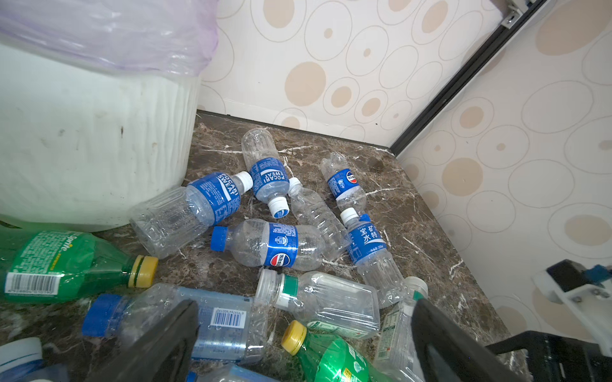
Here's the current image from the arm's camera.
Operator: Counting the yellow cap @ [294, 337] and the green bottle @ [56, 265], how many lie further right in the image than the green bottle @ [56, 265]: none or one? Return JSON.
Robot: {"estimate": "one"}
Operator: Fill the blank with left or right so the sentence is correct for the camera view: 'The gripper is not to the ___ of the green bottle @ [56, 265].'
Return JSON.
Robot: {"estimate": "left"}
